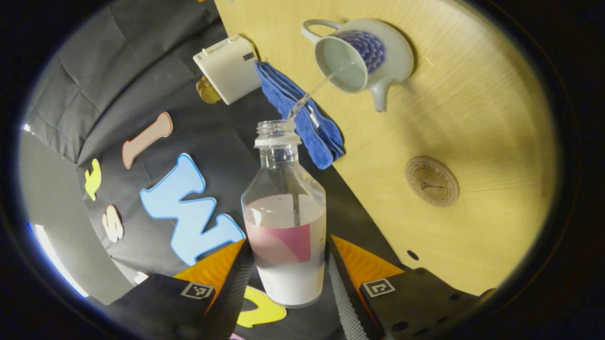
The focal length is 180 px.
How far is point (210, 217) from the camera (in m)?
0.51
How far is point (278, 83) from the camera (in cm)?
41.7
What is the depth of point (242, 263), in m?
0.10
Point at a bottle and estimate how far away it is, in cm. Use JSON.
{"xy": [284, 195], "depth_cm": 10.3}
